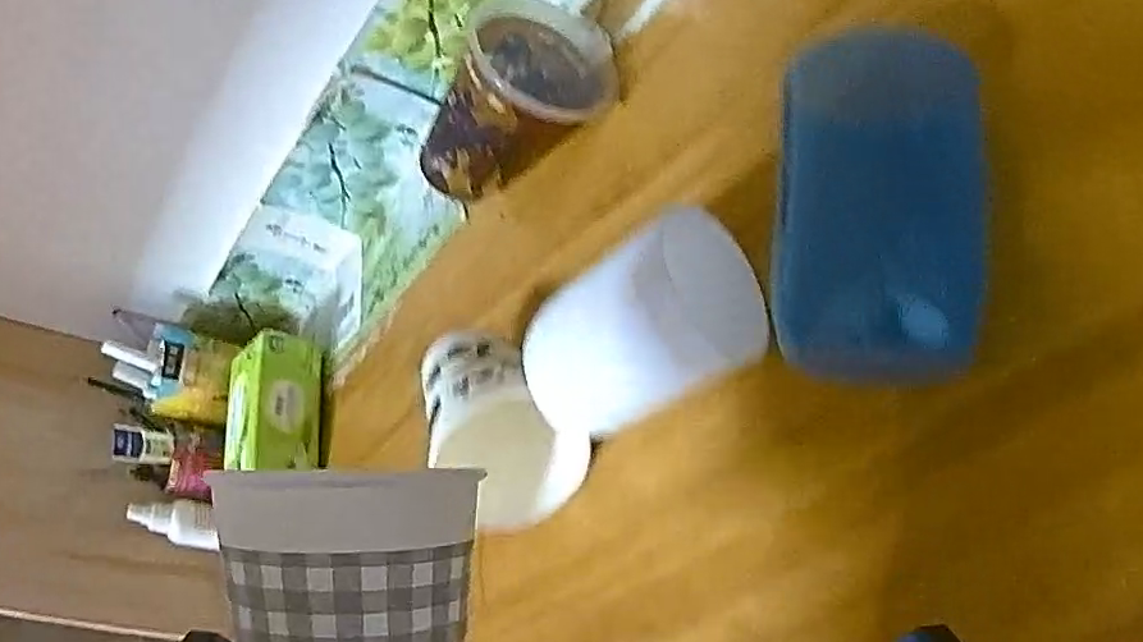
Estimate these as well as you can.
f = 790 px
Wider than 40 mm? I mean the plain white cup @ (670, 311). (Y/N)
Y.
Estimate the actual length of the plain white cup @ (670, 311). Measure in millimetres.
97 mm.
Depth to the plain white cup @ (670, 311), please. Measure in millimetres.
259 mm.
